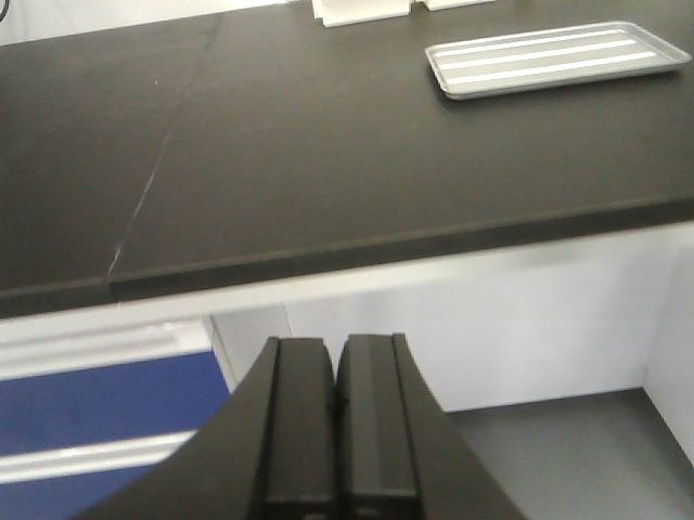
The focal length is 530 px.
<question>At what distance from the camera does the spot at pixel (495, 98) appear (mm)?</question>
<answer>531 mm.</answer>
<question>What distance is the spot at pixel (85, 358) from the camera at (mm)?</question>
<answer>465 mm.</answer>
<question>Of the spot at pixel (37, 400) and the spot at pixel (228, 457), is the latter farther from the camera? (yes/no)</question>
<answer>No.</answer>
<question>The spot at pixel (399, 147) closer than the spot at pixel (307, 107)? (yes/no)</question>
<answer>Yes.</answer>
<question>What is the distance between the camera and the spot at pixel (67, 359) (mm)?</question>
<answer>464 mm.</answer>
